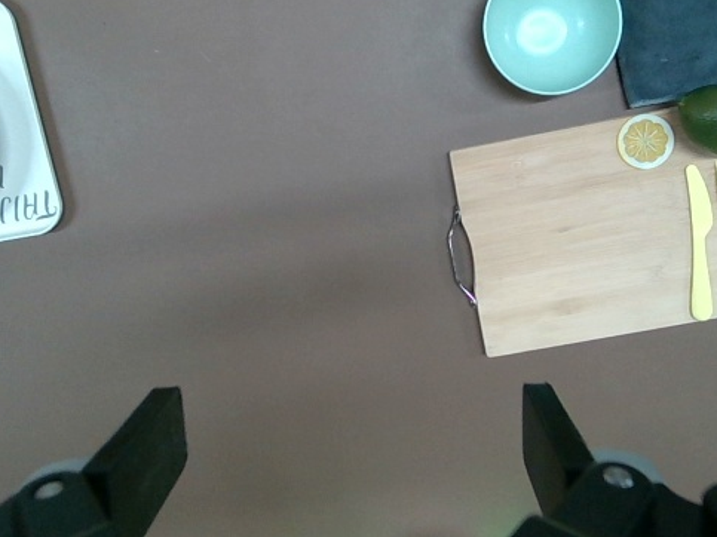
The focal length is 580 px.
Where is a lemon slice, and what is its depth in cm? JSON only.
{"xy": [646, 137], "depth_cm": 60.2}
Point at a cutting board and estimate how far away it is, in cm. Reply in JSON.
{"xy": [579, 235], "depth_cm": 62.1}
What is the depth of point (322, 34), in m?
0.609
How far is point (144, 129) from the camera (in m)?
0.630
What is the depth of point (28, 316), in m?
0.664
